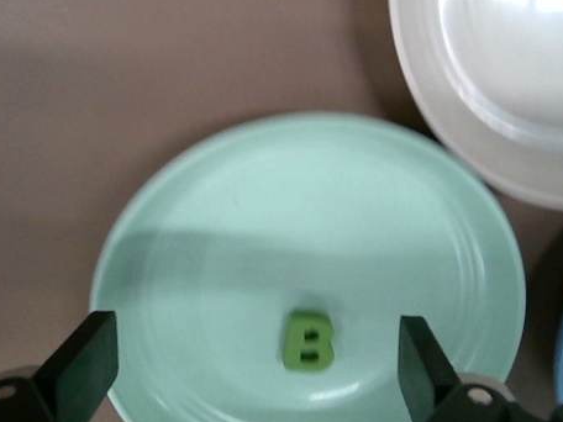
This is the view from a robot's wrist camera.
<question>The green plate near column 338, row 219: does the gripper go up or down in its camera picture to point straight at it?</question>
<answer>Up.</answer>
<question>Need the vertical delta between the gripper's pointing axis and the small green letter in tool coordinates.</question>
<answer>Down by 1.6 in.</answer>
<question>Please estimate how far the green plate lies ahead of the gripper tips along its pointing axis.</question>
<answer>Around 2.5 in.</answer>
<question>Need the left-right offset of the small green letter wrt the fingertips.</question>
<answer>Right by 0.8 in.</answer>
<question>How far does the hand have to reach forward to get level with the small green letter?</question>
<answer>Around 2.6 in.</answer>
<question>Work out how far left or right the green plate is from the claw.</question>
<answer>Right by 1.3 in.</answer>
